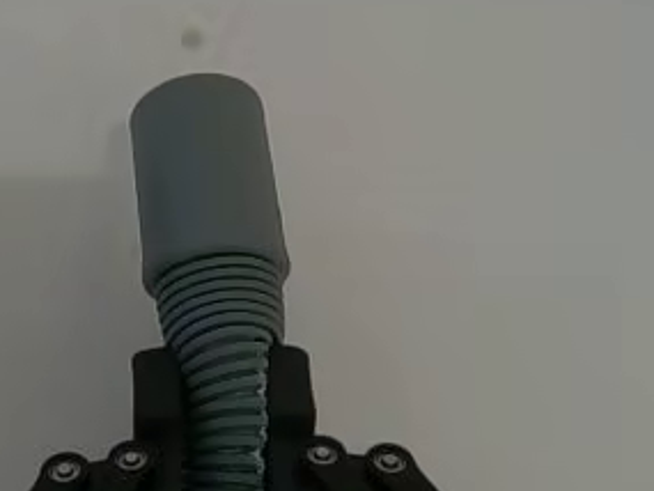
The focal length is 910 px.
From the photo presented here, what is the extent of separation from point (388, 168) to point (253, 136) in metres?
0.059

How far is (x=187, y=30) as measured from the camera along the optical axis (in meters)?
0.239

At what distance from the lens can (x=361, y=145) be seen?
230 millimetres

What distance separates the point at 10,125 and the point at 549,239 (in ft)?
0.445

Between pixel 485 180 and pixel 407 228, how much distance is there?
0.080 feet

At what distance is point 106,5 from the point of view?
0.240 metres

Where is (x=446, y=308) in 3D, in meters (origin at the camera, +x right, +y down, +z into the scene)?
(0.027, 0.015, 0.215)

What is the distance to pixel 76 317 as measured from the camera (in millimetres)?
203

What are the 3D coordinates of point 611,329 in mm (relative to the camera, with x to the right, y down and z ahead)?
(64, 19, 218)

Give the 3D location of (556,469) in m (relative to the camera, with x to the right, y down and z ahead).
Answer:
(0.047, 0.047, 0.197)

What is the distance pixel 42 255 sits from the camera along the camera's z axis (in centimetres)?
20.7

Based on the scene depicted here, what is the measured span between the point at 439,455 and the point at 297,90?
0.098m

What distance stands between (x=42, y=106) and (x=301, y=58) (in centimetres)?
6.9

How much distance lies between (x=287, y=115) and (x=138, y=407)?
100 mm

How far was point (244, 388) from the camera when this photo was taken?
16.0 centimetres

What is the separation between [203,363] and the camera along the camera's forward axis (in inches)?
6.33

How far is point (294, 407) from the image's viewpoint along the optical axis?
0.159 m

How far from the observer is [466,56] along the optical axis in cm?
24.6
